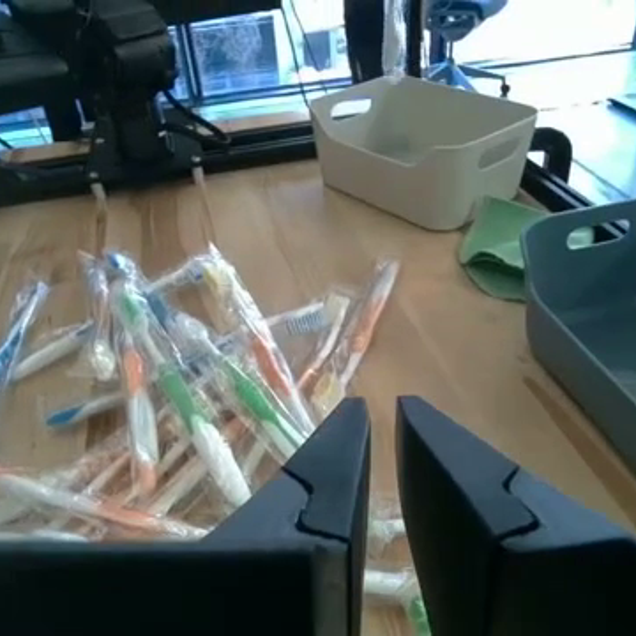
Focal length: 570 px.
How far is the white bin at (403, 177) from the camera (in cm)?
54.0
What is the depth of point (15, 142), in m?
0.754
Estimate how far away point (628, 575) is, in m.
0.037
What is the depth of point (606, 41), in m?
3.884
